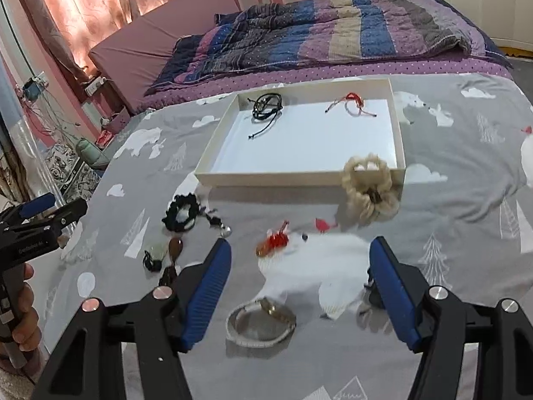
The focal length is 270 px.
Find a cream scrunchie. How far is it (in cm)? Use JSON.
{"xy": [370, 197], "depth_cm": 33.3}
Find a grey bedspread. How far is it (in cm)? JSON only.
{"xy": [496, 219], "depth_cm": 27.3}
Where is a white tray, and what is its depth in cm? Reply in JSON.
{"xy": [308, 145], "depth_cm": 44.4}
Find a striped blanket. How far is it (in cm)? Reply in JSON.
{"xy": [358, 23], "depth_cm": 140.0}
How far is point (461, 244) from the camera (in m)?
0.269
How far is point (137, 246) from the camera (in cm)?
37.9
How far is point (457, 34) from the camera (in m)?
0.945
